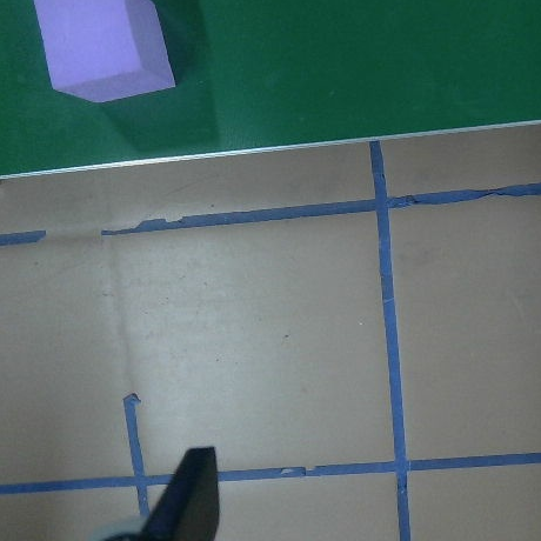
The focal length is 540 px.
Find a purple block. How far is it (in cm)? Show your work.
Position in the image: (102, 41)
Endpoints: (45, 52), (161, 26)
Apparent size = √((161 − 45)² + (52 − 26)²) = 119 px
Real size ≈ 7.8 cm
Distance = focal length × real size / apparent size = 540 × 7.8 / 119 = 35.4 cm
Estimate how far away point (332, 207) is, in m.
0.471
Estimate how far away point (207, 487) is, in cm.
13.5
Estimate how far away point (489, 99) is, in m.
0.382
